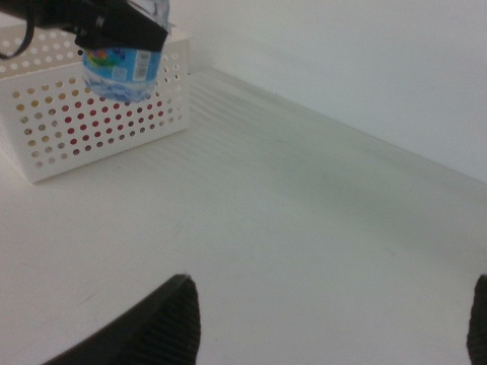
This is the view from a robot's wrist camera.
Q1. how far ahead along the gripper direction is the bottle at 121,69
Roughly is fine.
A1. About 31 cm.

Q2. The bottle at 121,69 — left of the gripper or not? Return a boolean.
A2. True

